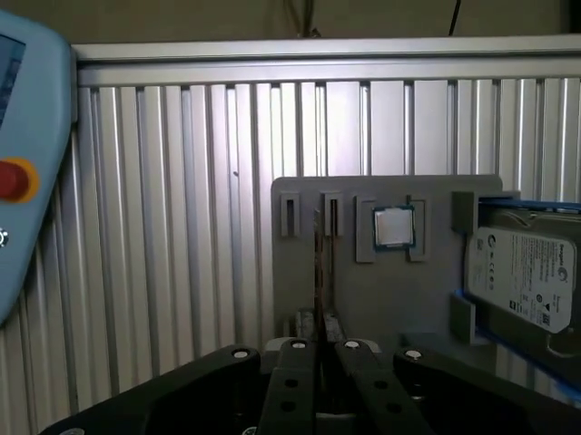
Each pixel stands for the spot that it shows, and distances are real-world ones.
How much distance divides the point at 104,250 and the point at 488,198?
33.2 cm

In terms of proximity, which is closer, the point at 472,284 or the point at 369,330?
the point at 472,284

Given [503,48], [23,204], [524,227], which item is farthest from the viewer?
[503,48]

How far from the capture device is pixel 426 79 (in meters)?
0.317

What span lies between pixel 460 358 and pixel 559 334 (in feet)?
0.435

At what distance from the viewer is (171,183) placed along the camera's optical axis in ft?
1.050

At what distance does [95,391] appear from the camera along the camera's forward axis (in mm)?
333

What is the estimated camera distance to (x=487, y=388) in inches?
3.35

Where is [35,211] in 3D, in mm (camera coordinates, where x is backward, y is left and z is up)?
(-290, 209, 8)

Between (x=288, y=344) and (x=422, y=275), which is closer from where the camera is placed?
(x=288, y=344)

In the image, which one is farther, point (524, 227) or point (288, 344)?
point (524, 227)

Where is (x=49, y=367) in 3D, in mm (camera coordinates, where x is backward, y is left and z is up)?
(-331, 226, -136)

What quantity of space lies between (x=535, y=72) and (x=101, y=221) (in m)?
0.412

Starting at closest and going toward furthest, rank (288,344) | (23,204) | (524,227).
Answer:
(288,344), (524,227), (23,204)

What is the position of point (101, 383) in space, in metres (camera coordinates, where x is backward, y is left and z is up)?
(-0.333, 0.178, -0.152)

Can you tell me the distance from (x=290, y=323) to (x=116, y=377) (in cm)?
17.3

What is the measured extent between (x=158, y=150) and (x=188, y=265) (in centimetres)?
10.6

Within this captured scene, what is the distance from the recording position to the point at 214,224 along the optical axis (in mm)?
323

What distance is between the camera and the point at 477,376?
91 millimetres

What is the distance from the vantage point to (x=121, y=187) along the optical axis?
0.319 m

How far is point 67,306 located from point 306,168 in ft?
0.834

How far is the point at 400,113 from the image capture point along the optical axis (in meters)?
0.318

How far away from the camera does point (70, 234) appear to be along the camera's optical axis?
0.322 m
